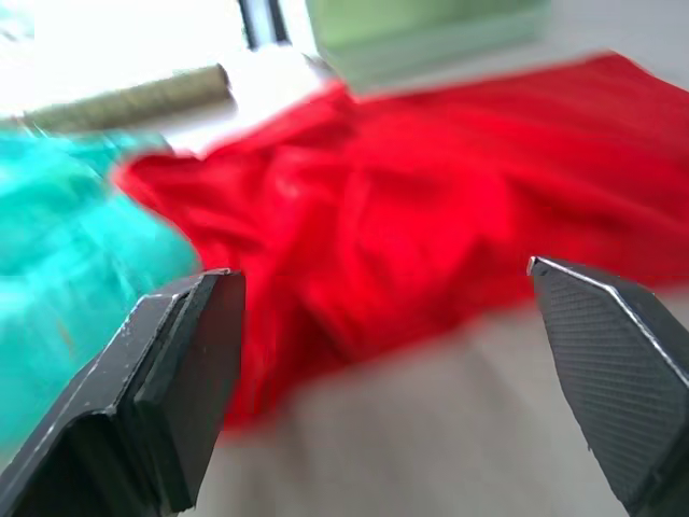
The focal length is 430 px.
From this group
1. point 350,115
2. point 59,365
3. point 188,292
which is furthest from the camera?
point 350,115

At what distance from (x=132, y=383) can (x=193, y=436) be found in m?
0.015

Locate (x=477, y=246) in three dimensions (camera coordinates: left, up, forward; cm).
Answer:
(-5.0, 0.4, 15.9)

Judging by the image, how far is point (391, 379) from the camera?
0.132 meters

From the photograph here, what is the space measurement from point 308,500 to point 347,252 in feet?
0.295

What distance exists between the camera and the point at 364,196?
7.70 inches

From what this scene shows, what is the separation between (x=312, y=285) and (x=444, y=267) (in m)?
0.049

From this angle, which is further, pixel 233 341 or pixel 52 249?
pixel 52 249

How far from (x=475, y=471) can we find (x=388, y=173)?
0.140 m

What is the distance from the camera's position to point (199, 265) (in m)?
0.157

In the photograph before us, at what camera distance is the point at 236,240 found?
0.602 feet

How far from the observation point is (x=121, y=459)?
57mm

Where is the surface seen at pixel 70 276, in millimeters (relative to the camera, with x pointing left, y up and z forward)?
(88, -6, 134)

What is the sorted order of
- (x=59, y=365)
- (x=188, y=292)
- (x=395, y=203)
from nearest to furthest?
1. (x=188, y=292)
2. (x=59, y=365)
3. (x=395, y=203)

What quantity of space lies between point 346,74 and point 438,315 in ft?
0.885

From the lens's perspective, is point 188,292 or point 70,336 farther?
point 70,336

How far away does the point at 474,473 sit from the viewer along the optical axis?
10.6 centimetres

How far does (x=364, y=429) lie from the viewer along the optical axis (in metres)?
0.120

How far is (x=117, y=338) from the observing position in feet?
0.208

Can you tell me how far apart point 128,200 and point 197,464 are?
0.131m

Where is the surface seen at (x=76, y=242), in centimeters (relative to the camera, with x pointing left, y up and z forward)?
(9.6, 0.5, 14.9)

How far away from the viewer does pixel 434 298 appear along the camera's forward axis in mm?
149

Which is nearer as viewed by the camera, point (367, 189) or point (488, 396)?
point (488, 396)
